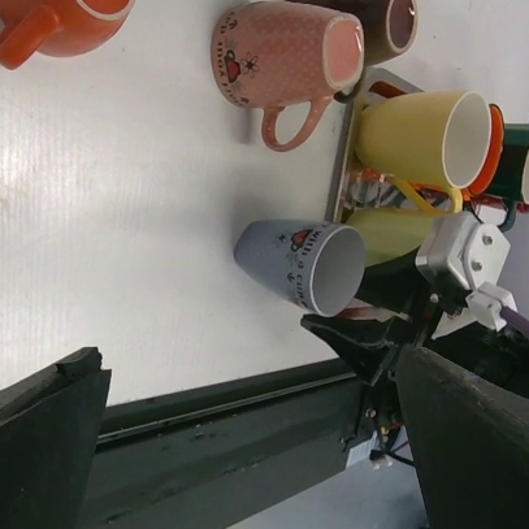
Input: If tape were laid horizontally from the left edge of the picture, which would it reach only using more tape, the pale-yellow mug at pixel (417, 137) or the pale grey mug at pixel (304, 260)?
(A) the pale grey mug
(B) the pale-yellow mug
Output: (B) the pale-yellow mug
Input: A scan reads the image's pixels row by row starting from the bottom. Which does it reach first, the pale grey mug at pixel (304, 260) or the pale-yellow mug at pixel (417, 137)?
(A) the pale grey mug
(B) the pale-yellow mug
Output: (A) the pale grey mug
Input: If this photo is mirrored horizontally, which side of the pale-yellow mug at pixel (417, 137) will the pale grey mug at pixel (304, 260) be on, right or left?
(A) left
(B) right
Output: (B) right
